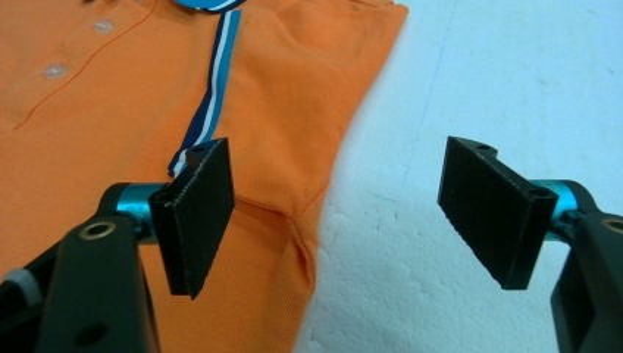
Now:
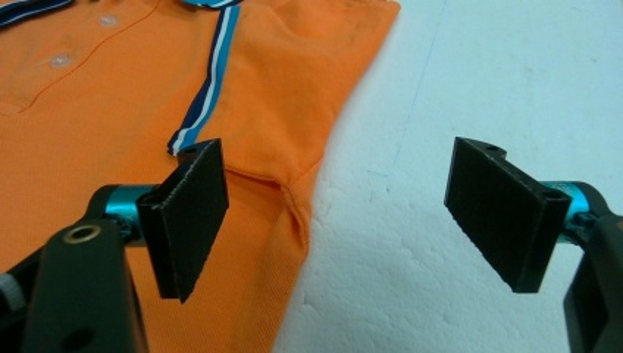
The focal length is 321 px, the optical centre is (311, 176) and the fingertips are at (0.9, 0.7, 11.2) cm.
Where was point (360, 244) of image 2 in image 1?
[368, 276]
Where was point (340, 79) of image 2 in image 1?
[346, 95]
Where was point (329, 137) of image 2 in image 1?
[336, 161]
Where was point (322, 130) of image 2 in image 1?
[328, 153]
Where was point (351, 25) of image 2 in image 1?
[358, 32]
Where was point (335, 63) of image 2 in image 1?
[341, 77]
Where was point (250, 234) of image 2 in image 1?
[255, 265]
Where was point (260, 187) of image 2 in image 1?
[265, 214]
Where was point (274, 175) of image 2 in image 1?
[278, 206]
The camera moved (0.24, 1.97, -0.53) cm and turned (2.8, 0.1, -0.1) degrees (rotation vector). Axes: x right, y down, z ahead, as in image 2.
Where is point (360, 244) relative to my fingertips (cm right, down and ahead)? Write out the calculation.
Same point in image 1: (368, 276)
Lens distortion: small
Without the rotation = (368, 276) rotated by (-2.8, -0.1, 0.1) degrees = (368, 294)
Shift in y = 294 - 244 = 50 px
Pixels from centre = 294 - 176 = 118 px
Depth = (focal length × move down - pixels from centre × move ahead) / shift = (321 × 1.97 - 118 × (-0.53)) / 50 = (632.37 - (-62.54)) / 50 = 694.91 / 50 = 13.9 cm
Right of the camera = (x - centre x) × depth / focal length = (360 - 311) × 13.9 / 321 = 2.1 cm
Down from the camera = (y - centre y) × depth / focal length = (244 - 176) × 13.9 / 321 = 2.9 cm
Offset = (right, down, depth) - fingertips = (2.1, 2.9, 13.9) - (0.9, 0.7, 11.2) = (1.2, 2.2, 2.7) cm
Would closing now pinch that exact spot? no
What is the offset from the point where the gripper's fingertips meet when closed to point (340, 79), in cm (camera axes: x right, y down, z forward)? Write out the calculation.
Same point in image 1: (346, 95)
Lens distortion: small
Without the rotation = (346, 95) rotated by (-2.8, -0.1, 0.1) degrees = (345, 112)
Shift in y = 112 - 79 = 33 px
Pixels from centre = 112 - 176 = -64 px
Depth = (focal length × move down - pixels from centre × move ahead) / shift = (321 × 1.97 - (-64) × (-0.53)) / 33 = (632.37 - 33.92) / 33 = 598.45 / 33 = 18.1 cm
Right of the camera = (x - centre x) × depth / focal length = (340 - 311) × 18.1 / 321 = 1.6 cm
Down from the camera = (y - centre y) × depth / focal length = (79 - 176) × 18.1 / 321 = -5.5 cm
Offset = (right, down, depth) - fingertips = (1.6, -5.5, 18.1) - (0.9, 0.7, 11.2) = (0.7, -6.2, 6.9) cm
Would closing now pinch that exact spot? no
